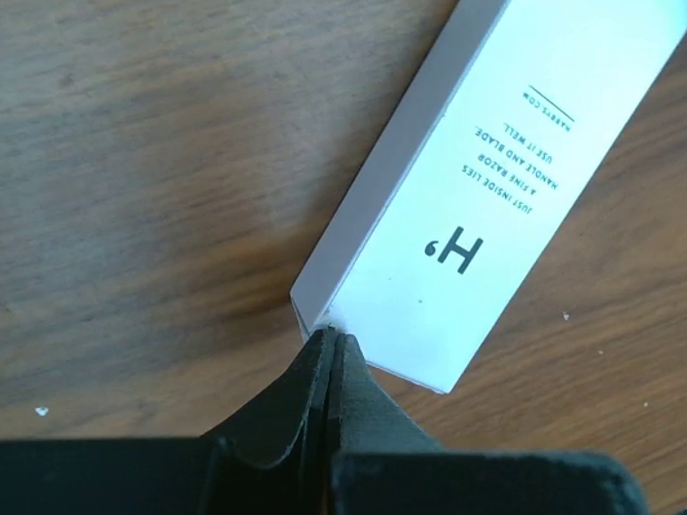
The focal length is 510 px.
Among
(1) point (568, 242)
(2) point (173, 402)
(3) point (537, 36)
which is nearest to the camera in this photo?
(3) point (537, 36)

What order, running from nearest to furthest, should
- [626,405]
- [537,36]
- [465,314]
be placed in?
[537,36]
[465,314]
[626,405]

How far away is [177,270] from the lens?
0.546ft

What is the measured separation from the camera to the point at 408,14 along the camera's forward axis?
159 mm

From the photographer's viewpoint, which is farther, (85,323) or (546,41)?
(85,323)

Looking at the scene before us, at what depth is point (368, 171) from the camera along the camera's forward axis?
16.3cm

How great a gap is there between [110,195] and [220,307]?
0.050 metres

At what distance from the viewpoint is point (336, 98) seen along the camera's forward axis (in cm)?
16.2

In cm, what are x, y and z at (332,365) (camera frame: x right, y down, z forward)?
(-0.2, 2.5, 11.5)

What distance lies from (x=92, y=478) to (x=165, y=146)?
5.35 inches

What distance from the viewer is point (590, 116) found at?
0.146 metres

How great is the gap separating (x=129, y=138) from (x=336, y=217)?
67 millimetres

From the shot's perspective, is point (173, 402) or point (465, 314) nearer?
point (465, 314)

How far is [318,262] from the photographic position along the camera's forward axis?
0.165 meters

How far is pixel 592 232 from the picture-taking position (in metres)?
0.203

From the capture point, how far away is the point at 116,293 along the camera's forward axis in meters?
0.164

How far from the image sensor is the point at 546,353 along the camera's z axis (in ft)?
0.711

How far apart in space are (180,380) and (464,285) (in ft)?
0.340

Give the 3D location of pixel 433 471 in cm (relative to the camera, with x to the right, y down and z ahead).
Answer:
(0.6, 1.4, 3.2)

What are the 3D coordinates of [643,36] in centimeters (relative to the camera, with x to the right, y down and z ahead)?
(8.8, -6.5, 14.2)

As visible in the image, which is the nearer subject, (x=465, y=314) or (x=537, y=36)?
(x=537, y=36)

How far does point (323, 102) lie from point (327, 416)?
0.107 meters

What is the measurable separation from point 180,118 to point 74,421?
0.357ft
